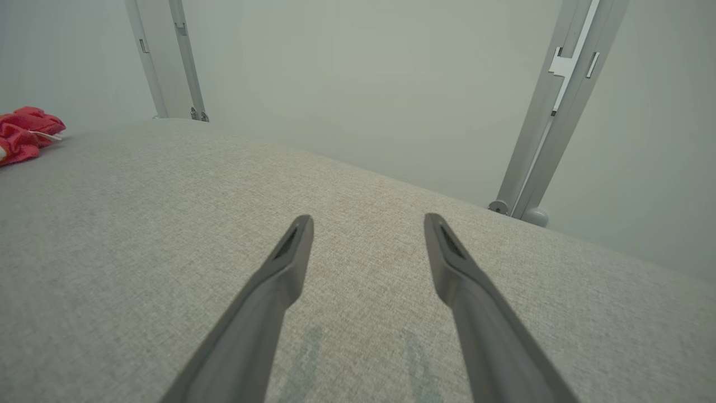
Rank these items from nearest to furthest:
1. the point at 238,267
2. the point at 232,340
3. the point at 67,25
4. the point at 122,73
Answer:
the point at 232,340
the point at 238,267
the point at 67,25
the point at 122,73

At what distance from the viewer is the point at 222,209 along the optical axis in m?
0.224

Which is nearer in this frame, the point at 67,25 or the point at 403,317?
the point at 403,317

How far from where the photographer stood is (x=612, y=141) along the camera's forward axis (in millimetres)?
403

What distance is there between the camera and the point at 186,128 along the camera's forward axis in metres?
0.421

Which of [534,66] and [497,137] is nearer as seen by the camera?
[534,66]

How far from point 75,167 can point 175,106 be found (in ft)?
2.543

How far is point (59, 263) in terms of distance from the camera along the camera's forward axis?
0.555 ft

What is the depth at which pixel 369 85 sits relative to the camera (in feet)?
1.899

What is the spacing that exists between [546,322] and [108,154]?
45.4 centimetres

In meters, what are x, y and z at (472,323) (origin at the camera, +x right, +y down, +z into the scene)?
(0.029, 0.030, 0.068)

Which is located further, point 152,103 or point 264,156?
point 152,103

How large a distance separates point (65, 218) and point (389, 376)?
26.9 cm

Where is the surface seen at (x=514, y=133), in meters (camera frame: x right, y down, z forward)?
(0.272, -0.118, 0.469)

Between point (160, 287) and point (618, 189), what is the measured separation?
23.50 inches

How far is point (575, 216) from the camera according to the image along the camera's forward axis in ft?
1.565

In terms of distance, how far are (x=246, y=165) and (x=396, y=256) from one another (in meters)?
0.201

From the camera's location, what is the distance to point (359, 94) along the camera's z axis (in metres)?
0.602

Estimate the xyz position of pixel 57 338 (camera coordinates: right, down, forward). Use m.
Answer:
(-0.148, 0.068, 0.128)

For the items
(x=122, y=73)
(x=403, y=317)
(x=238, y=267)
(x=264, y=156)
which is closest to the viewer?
(x=403, y=317)

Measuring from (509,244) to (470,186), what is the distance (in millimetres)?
363

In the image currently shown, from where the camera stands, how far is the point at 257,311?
2.70 inches

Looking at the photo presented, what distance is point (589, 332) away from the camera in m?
0.146
